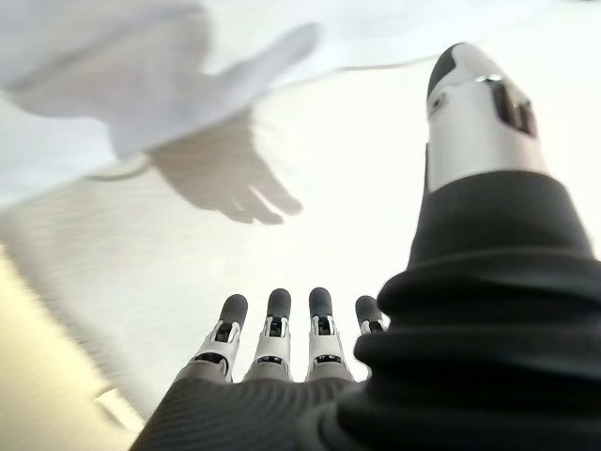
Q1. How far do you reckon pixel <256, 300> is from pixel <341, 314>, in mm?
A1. 78

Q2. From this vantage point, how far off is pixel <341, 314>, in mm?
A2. 262

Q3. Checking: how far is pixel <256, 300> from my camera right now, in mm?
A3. 242

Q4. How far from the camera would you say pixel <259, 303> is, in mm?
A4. 244

